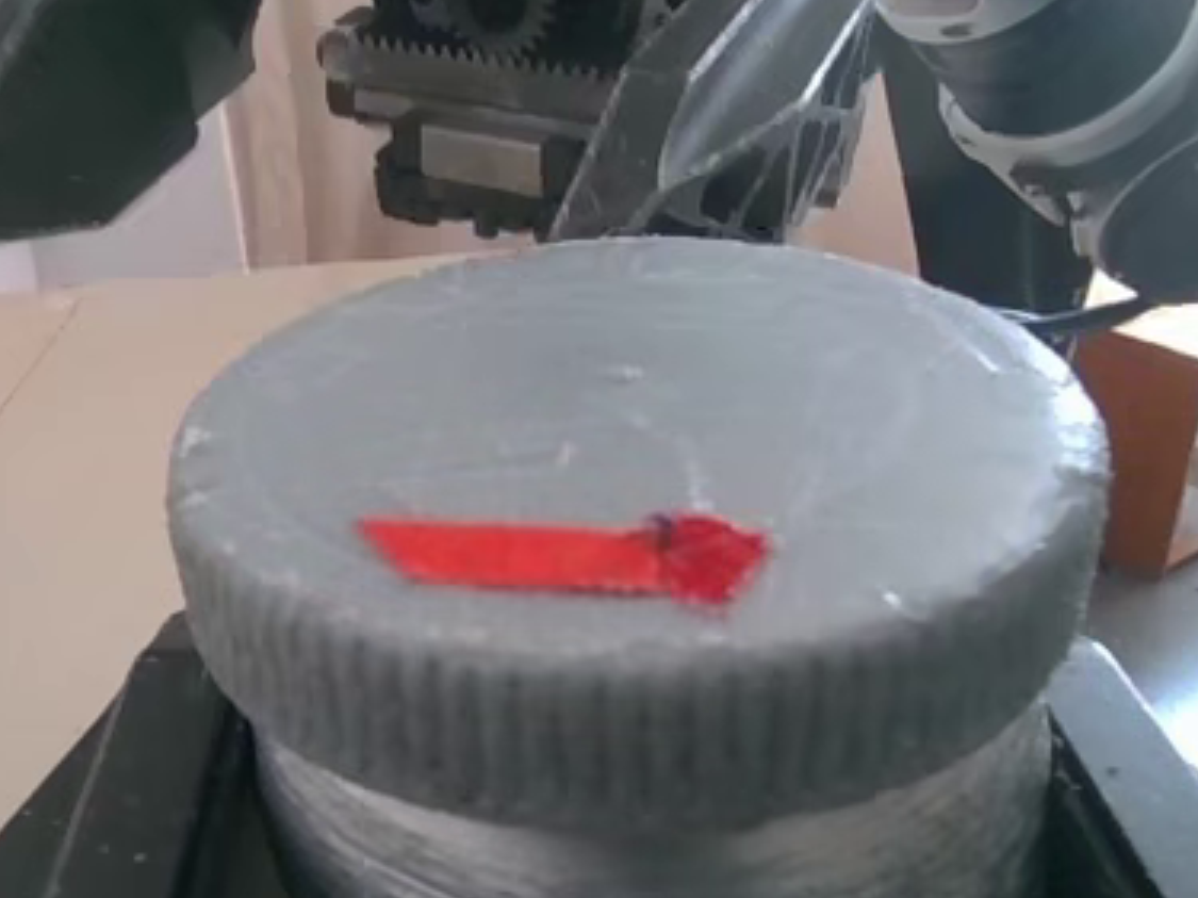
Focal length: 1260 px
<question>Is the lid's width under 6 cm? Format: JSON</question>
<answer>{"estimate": true}</answer>
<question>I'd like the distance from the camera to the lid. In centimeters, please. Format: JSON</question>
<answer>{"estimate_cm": 5.9}</answer>
